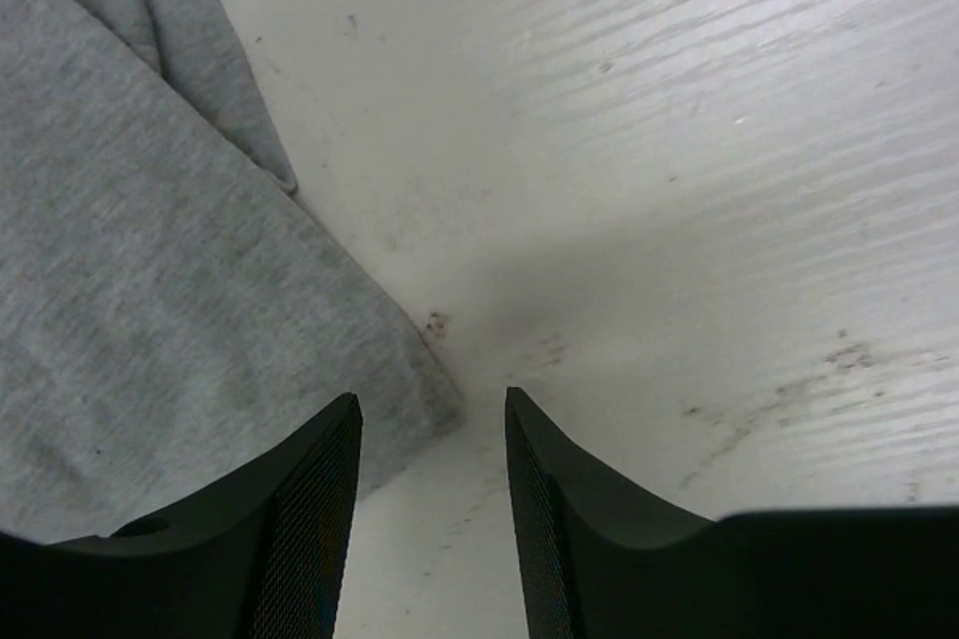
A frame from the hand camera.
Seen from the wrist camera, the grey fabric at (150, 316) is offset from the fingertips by 87 mm to the left.
